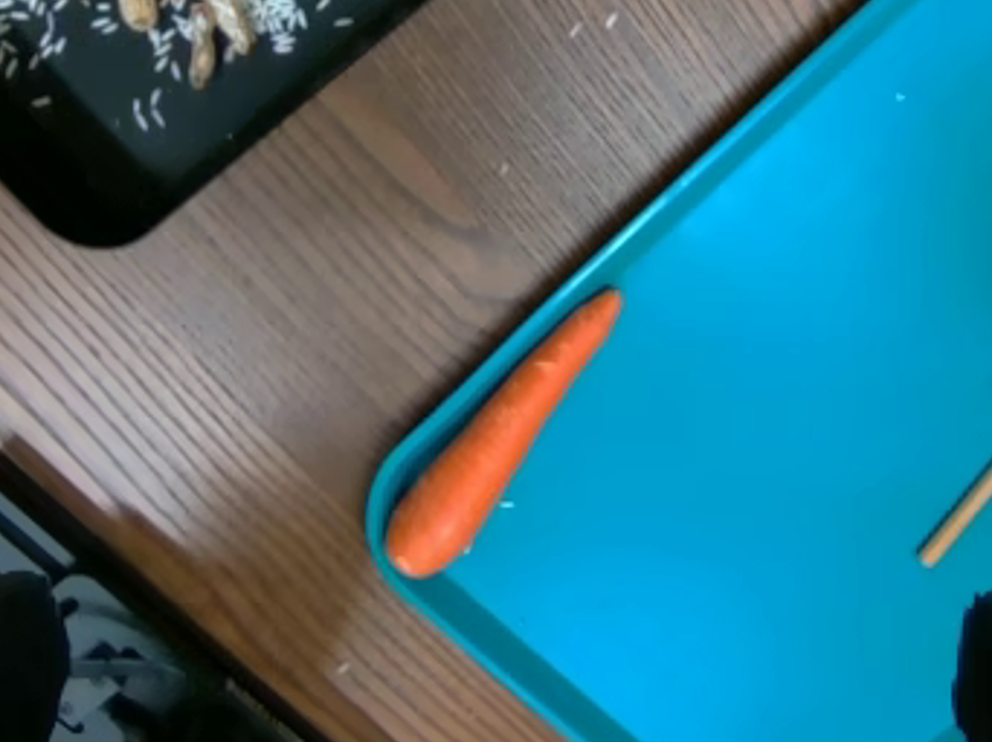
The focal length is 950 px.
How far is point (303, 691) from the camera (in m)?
0.407
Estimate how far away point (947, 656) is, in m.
0.425
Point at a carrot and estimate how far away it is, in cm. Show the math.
Location: (442, 511)
Edge pixels: (399, 570), (610, 290)
Span in pixels = √((610 - 399)² + (570 - 290)²) = 351 px
Real span ≈ 13.5 cm
Distance = focal length · real span / span in pixels = 950 · 13.5 / 351 = 36.5 cm
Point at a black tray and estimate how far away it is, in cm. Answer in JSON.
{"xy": [100, 175], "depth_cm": 34.2}
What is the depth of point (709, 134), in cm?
35.5
